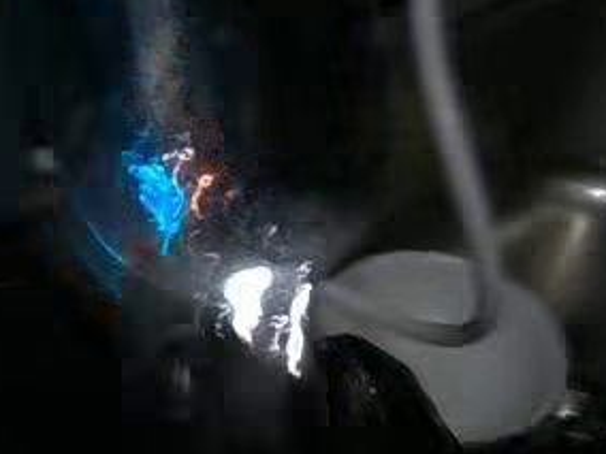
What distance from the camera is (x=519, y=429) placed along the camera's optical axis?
47.0 cm

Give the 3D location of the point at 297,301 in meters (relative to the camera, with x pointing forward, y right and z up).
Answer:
(0.102, -0.001, -0.009)

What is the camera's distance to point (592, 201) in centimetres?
61.2

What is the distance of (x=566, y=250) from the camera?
0.582 m

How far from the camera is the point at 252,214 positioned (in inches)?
4.31

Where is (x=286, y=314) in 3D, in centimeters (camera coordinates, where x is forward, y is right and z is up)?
(10.0, -0.2, -1.0)

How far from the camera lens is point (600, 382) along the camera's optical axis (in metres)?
0.501

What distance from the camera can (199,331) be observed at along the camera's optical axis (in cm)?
10.0

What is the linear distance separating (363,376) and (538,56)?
1.572 ft

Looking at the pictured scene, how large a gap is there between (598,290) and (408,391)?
49.5 centimetres

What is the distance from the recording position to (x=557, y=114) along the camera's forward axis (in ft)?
1.890

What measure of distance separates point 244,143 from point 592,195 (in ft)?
1.760

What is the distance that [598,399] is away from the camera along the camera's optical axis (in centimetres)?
49.0

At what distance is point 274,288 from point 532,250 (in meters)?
0.498

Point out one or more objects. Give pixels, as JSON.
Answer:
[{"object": "clear glass", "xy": [190, 84]}]
